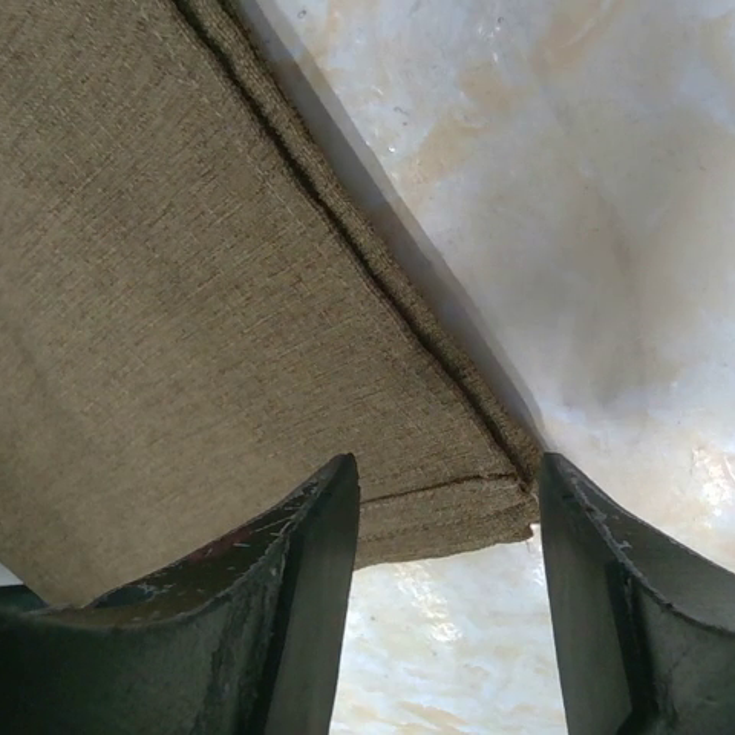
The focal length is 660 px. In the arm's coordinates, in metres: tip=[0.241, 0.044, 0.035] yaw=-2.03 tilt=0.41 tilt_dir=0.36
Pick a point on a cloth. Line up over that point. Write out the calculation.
Cloth: pixel (124, 320)
Spot straight below the gripper: (475, 409)
Offset right in the image ~ -0.105 m
Offset up in the image ~ 0.006 m
Image right, in the arm's axes = (cos(yaw), sin(yaw)) = (cos(-2.03), sin(-2.03)) = (-0.443, -0.896)
Image up, in the arm's axes = (-sin(yaw), cos(yaw)) = (0.896, -0.443)
Move = offset right * image right + offset up * image up = -0.105 * (-0.443, -0.896) + 0.006 * (0.896, -0.443) = (0.052, 0.091) m
Target = tip + move = (0.241, 0.044) + (0.052, 0.091) = (0.293, 0.135) m
Length of the move = sqrt(0.052**2 + 0.091**2) = 0.105 m
Lined up before moving (within 0.02 m)? 0.105 >= 0.02, so no
